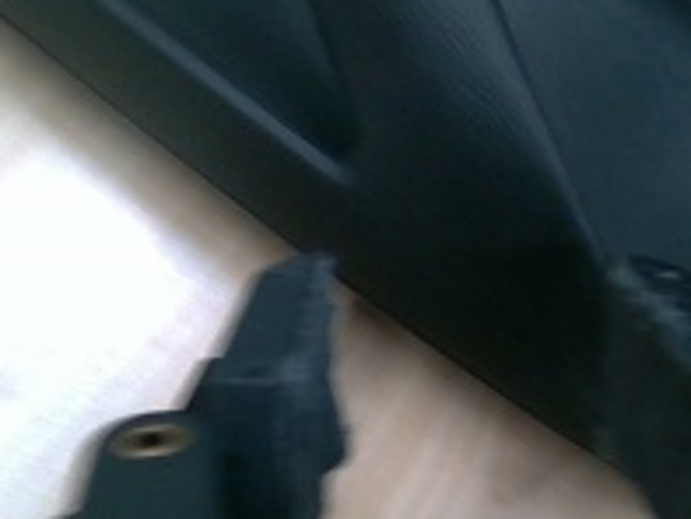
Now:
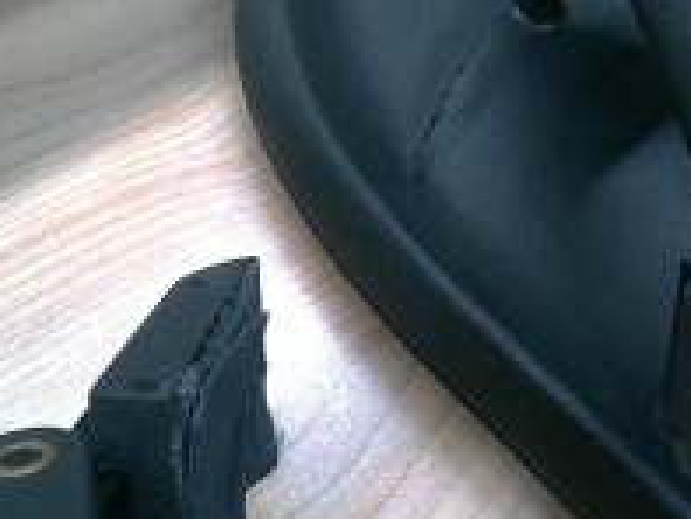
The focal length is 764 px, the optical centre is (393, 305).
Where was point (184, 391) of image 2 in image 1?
on the gripper
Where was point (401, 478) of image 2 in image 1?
out of view
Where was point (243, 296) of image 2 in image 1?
on the gripper
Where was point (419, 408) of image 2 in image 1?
out of view
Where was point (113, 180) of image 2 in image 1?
out of view
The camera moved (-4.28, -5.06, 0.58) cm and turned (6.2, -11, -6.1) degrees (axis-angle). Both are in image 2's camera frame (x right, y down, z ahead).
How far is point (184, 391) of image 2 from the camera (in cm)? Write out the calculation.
Same point in image 1: it moves with the camera, so can't triangulate
Depth by eye ≈ 7.3 cm
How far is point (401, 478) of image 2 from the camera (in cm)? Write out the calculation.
Same point in image 1: out of view, so can't triangulate
Depth by eye ≈ 13.5 cm
